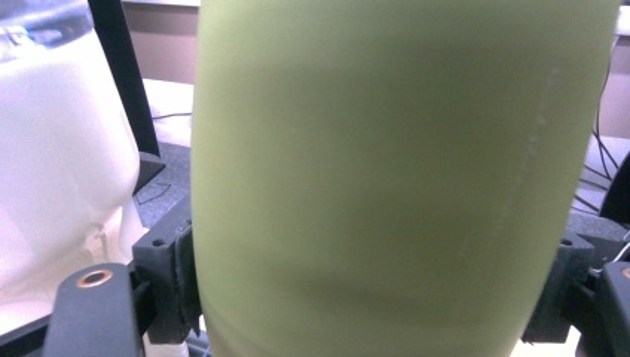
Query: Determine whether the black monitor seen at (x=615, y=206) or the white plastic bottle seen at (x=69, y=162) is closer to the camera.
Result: The white plastic bottle.
